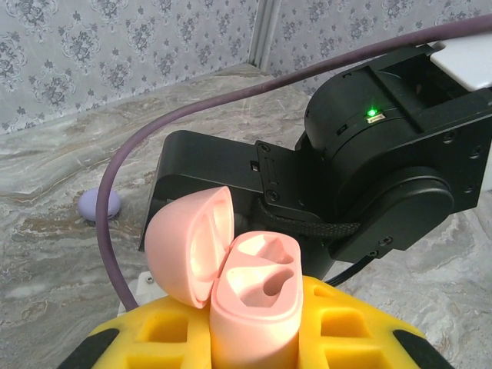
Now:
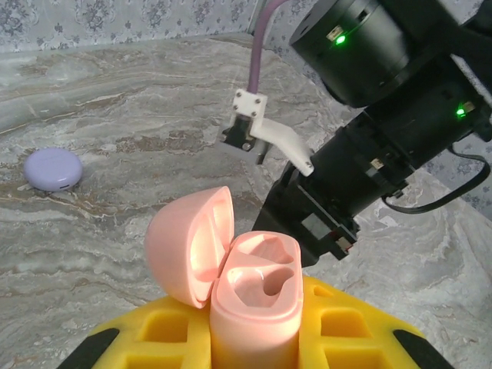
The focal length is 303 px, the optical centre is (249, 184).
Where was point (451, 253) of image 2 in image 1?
[460, 234]
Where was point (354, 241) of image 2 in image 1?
moved
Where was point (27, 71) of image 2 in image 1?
[71, 131]
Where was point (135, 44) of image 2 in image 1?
[152, 92]
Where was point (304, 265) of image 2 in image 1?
hidden
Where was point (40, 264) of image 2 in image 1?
[97, 277]
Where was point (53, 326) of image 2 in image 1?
hidden
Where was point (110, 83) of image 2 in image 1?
[134, 129]
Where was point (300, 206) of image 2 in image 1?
moved
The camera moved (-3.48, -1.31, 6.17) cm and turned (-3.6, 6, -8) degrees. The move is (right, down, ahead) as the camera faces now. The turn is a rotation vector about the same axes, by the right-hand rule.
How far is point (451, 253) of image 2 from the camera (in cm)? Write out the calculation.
Match in image 1: (460, 234)
Lens distortion: small
Corrected for the turn = (460, 234) rotated by (3.6, -6, 8) degrees = (407, 237)
Disparity in x = 407 - 451 = -44 px
Pixels from centre = 407 - 249 = 158 px
Depth = (focal length · move right - pixels from centre · move ahead) / disparity = (303 · (-3.48) - 158 · 6.17) / (-44) = (-1054.44 - 974.86) / (-44) = -2029.3 / (-44) = 46.1 cm
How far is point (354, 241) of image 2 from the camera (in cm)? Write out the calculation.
Match in image 1: it moved, so can't triangulate
Estimated depth ≈ 20.1 cm
